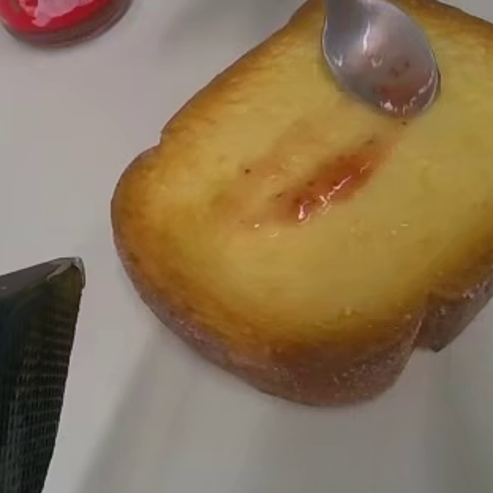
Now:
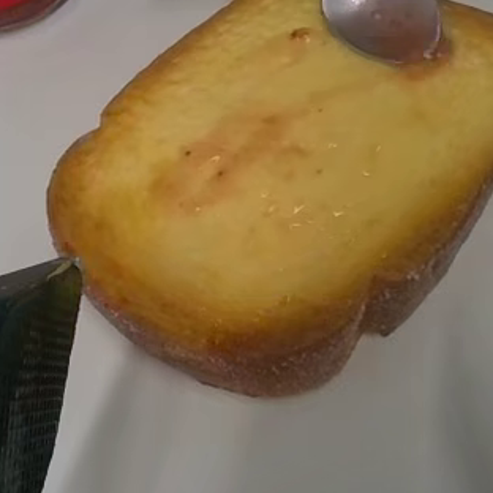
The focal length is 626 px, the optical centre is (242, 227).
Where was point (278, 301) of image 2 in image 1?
[338, 314]
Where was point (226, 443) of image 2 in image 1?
[283, 449]
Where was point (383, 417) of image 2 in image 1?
[434, 430]
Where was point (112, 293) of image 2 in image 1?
[178, 302]
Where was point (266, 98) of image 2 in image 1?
[322, 119]
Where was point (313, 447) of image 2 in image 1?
[367, 456]
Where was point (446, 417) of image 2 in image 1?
out of view
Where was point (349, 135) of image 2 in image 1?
[404, 157]
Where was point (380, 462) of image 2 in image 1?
[432, 472]
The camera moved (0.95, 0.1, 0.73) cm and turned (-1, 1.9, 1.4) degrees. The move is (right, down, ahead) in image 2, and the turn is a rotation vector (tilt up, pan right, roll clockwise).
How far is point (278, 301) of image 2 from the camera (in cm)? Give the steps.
Same point in image 1: (338, 314)
Lens distortion: small
With the camera's turn undone = (338, 314) rotated by (1, -1.9, -1.4) degrees = (319, 300)
Shift in x = 319 - 278 = 41 px
Pixels from centre = 319 - 242 = 77 px
Depth = (focal length * move right - pixels from centre * move ahead) / shift = (626 * 0.95 - 77 * 0.73) / 41 = (594.7 - 56.21) / 41 = 538.49 / 41 = 13.1 cm
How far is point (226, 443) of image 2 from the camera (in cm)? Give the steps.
Same point in image 1: (283, 449)
Lens distortion: small
With the camera's turn undone = (283, 449) rotated by (1, -1.9, -1.4) degrees = (267, 436)
Shift in x = 267 - 226 = 41 px
Pixels from centre = 267 - 242 = 25 px
Depth = (focal length * move right - pixels from centre * move ahead) / shift = (626 * 0.95 - 25 * 0.73) / 41 = (594.7 - 18.25) / 41 = 576.45 / 41 = 14.1 cm
